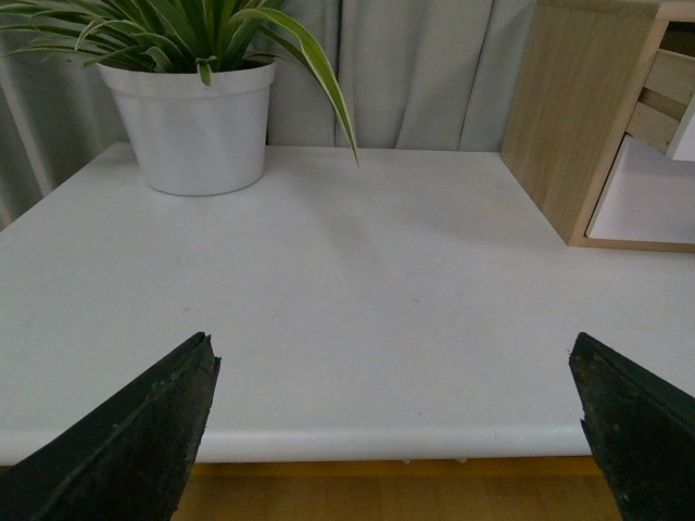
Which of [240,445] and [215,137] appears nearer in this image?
[240,445]

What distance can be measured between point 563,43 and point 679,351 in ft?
1.084

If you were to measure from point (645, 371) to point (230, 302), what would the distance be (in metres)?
0.296

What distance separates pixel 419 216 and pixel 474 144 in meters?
0.244

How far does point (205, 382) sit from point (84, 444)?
30mm

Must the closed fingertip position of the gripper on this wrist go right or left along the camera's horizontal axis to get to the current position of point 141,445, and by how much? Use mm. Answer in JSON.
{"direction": "left", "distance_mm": 44}

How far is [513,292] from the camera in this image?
14.47 inches

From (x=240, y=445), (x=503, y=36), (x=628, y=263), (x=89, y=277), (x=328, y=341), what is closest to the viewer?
(x=240, y=445)

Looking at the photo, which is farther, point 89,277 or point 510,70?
point 510,70

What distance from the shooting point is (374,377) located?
0.921ft

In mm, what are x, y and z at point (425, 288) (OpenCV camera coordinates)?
(66, 18, 366)

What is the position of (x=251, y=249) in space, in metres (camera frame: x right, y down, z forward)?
(-0.090, -0.016, 0.406)

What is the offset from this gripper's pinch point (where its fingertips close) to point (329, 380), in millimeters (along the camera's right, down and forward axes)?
(-22, 54, 176)

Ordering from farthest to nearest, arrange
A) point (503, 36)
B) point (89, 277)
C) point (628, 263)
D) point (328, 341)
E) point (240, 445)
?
point (503, 36), point (628, 263), point (89, 277), point (328, 341), point (240, 445)

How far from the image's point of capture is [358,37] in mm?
547

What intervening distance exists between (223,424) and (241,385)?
29mm

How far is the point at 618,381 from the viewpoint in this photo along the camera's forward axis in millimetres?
82

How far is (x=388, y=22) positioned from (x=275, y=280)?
0.380 meters

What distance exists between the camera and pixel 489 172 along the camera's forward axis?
23.28 inches

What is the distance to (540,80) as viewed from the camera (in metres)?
0.508

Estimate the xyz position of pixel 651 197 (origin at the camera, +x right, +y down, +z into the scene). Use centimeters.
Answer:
(28.3, -6.5, 40.0)

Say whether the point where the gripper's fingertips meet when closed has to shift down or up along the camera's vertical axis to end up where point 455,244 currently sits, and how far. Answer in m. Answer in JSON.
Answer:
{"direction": "up", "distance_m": 0.040}

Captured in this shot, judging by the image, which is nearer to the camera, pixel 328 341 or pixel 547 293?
pixel 328 341

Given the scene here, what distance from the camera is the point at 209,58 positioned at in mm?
375

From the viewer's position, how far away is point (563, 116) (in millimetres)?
451

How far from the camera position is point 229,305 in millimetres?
335

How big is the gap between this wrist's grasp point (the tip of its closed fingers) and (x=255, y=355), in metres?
0.209
